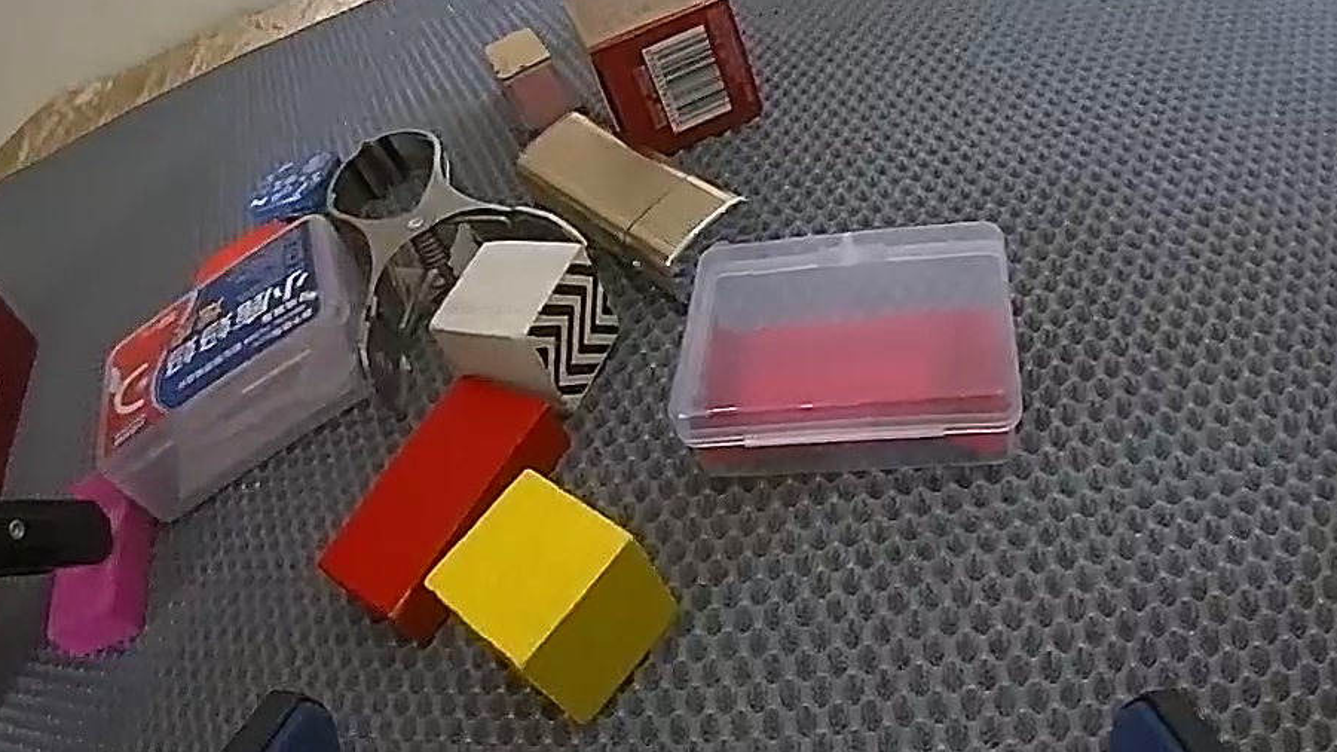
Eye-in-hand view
Query: Test: the yellow cube at x=544, y=580 width greater than 20 mm?
Result: yes
